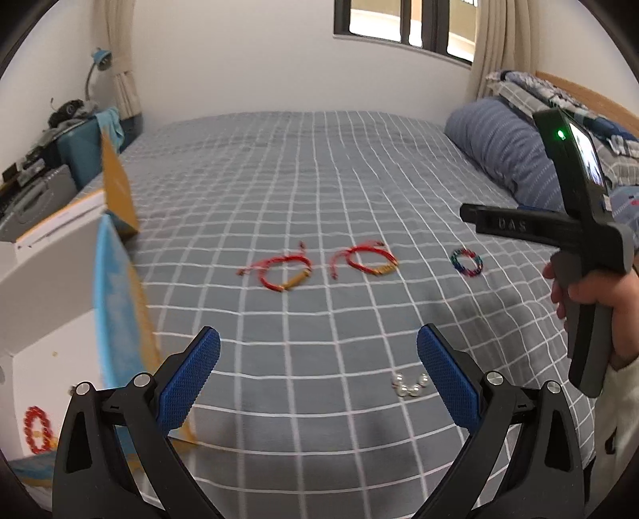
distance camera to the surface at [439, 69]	0.80 m.
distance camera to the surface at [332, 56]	0.80 m.
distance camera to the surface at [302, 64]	0.82 m.
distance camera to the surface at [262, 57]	0.78 m.
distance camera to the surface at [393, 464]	0.15 m.
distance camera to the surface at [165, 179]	0.57 m.
